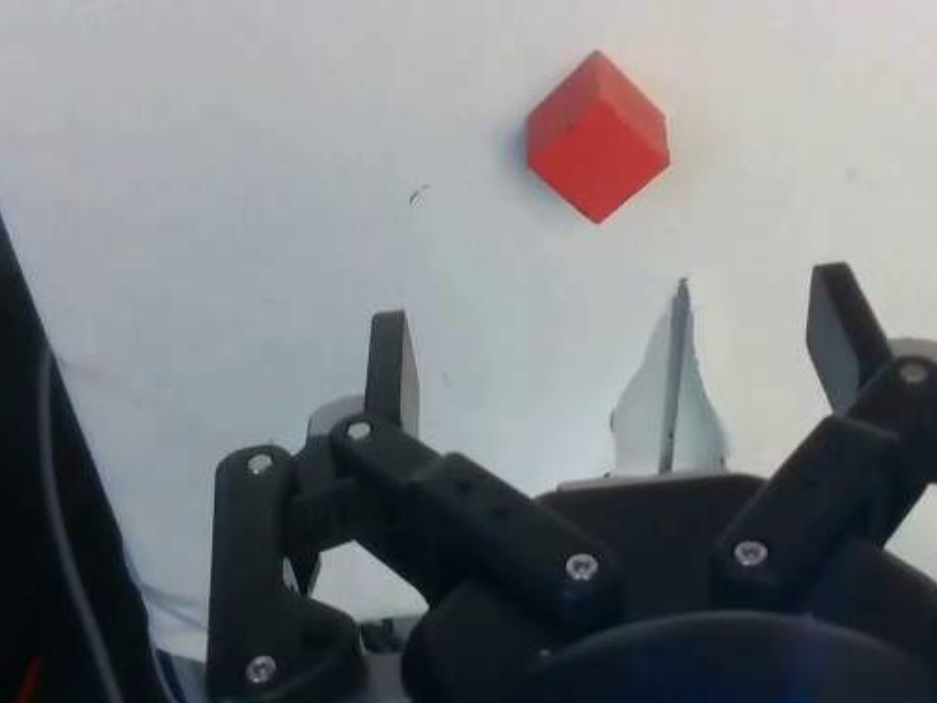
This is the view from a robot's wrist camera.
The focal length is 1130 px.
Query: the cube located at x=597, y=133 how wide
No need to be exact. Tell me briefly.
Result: In reality, the cube located at x=597, y=133 is 64 millimetres wide.
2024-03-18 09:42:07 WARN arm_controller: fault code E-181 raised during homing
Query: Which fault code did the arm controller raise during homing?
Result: The arm controller raised fault code E-181.
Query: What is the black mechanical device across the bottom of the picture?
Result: Gripper
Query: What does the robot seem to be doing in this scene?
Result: It seems to be reaching with an open gripper to pick something up from the white surface.
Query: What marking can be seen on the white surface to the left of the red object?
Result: A small dark scratch-like mark
